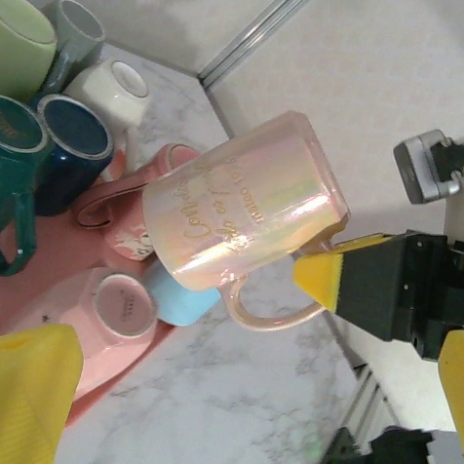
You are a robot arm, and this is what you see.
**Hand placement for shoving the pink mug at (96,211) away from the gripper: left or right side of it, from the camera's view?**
right

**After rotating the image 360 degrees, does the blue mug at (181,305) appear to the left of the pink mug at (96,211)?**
no

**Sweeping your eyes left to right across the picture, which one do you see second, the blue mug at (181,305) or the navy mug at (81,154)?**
the blue mug

